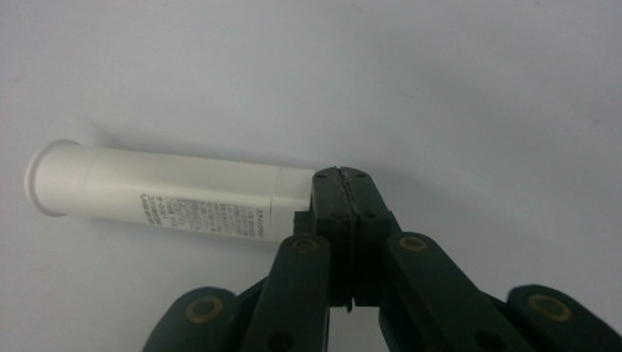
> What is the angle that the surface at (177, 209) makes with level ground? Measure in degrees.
29
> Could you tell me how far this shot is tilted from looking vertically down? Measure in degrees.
5
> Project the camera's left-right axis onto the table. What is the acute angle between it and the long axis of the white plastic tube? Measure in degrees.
6
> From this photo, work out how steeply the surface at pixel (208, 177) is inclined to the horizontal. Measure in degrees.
37
